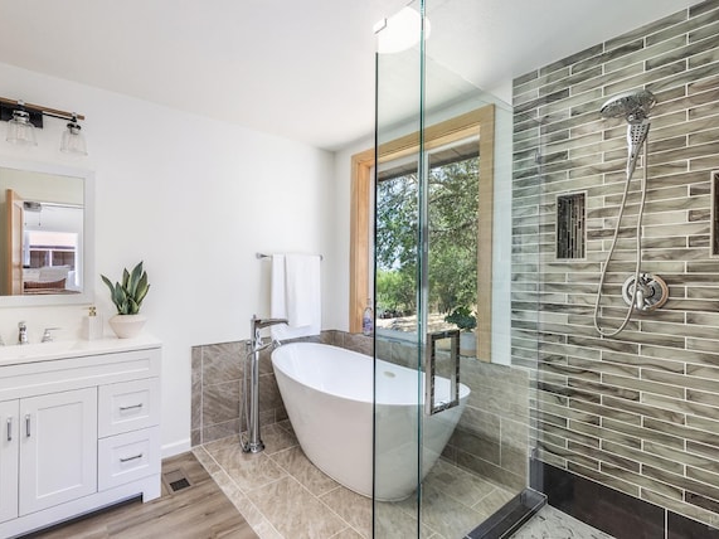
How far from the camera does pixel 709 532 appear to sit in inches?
56.7

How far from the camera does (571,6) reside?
1.52 m

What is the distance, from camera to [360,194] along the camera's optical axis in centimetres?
312

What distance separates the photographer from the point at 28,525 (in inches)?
64.6

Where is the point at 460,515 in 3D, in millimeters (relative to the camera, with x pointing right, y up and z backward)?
(455, -1116, -1635)

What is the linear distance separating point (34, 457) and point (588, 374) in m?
2.67

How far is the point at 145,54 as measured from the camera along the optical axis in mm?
1832

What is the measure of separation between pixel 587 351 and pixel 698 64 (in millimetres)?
1272

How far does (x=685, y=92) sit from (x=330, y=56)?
157 cm

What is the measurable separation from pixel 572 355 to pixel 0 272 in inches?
120

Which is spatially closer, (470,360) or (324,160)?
(470,360)

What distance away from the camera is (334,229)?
3.37m

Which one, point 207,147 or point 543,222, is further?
point 207,147

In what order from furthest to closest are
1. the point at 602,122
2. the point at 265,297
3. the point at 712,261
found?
the point at 265,297 > the point at 602,122 > the point at 712,261

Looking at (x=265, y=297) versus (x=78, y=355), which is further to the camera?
(x=265, y=297)

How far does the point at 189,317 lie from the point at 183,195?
867 mm

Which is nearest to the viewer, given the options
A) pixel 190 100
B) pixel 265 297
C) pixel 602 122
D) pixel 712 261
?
pixel 712 261

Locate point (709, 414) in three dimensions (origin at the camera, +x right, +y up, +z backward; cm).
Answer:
(137, -57, -144)

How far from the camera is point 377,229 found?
1.60 metres

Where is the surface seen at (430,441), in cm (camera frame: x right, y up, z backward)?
(30, -75, -156)

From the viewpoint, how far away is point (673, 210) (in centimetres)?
153

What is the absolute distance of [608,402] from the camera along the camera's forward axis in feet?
5.55

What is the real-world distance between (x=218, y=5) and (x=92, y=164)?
133cm
